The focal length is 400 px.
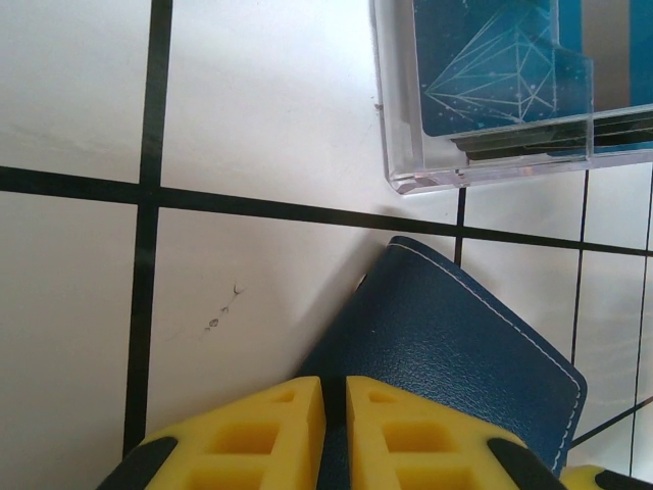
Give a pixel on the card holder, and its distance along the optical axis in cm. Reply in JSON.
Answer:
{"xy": [400, 133], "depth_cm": 11.7}

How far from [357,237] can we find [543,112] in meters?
0.055

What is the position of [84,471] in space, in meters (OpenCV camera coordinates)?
(-0.044, 0.041, 0.074)

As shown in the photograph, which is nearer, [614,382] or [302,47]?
[302,47]

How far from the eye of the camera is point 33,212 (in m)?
0.067

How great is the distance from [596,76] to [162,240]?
10.2cm

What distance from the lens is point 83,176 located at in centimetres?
7.1

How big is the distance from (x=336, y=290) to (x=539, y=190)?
0.113 m

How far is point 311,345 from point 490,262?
0.082 metres

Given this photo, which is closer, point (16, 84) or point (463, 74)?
point (16, 84)

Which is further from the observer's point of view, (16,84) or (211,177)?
(211,177)

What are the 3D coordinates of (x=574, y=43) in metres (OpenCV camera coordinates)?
(0.057, -0.047, 0.091)

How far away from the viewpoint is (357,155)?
108mm

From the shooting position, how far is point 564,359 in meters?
0.118

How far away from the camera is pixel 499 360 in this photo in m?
0.109

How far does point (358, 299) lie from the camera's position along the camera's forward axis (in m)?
0.103

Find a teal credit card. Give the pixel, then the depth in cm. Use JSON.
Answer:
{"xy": [490, 61], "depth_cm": 9.9}

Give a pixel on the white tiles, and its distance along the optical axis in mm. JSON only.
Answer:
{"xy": [266, 112], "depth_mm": 92}

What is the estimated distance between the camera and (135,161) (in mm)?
76

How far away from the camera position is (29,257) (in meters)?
0.067
